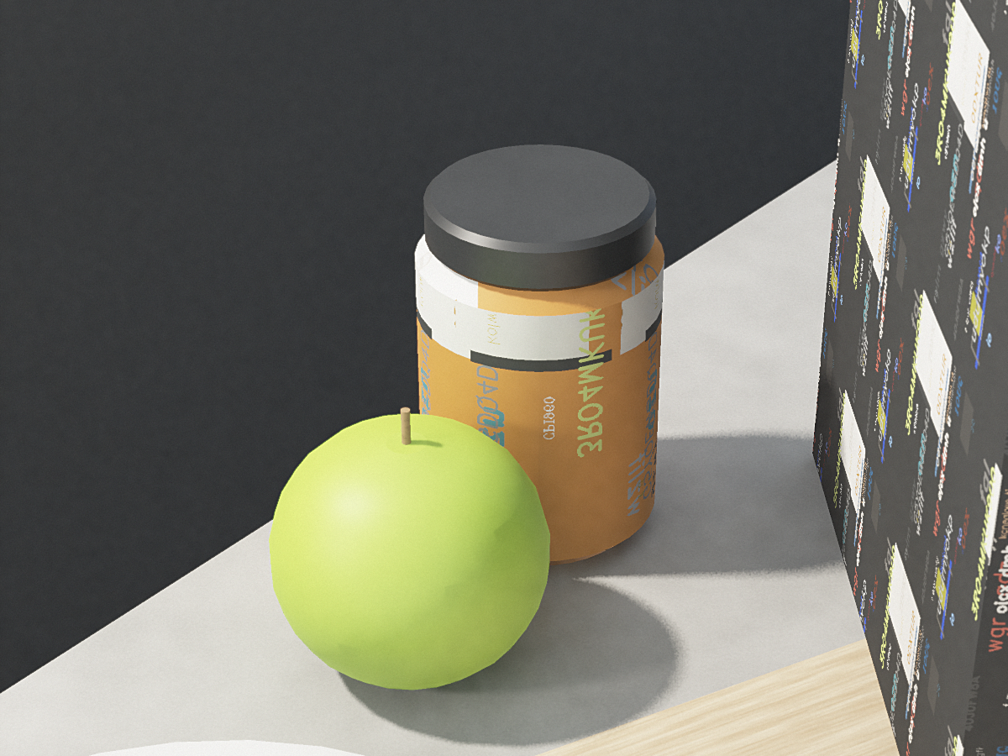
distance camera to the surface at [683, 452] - 69 cm.
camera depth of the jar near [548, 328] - 59 cm.
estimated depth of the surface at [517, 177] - 62 cm.
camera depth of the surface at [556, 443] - 61 cm.
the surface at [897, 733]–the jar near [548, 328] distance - 14 cm.
